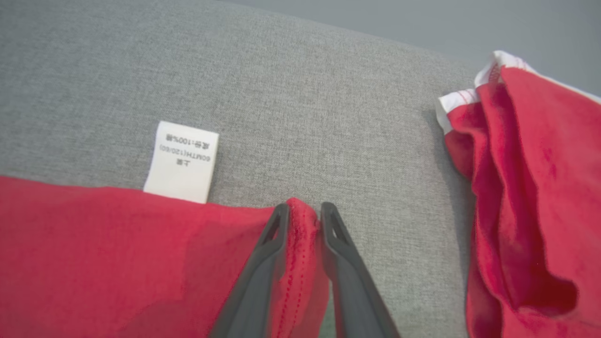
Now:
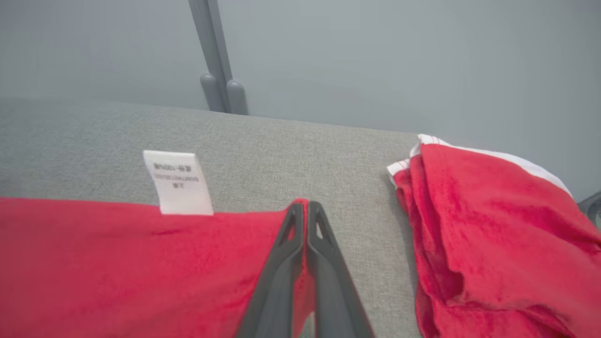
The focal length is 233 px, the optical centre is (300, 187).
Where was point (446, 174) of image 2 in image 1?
[540, 119]
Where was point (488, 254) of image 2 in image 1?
[594, 249]
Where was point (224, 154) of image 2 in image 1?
[180, 55]
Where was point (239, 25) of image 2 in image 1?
out of view
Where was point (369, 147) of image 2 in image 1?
[404, 66]
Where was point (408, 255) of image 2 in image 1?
[458, 231]
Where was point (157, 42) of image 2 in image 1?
out of view
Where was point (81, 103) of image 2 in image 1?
out of view
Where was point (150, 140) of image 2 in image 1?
[54, 25]
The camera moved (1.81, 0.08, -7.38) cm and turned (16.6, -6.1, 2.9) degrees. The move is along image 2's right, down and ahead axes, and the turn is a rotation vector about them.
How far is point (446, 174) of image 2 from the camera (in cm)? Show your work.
Match in image 1: (540, 119)
Lens distortion: too large to triangulate
Estimated depth ≈ 17.7 cm
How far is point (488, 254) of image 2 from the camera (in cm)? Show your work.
Match in image 1: (594, 249)
Lens distortion: too large to triangulate
Estimated depth ≈ 13.9 cm
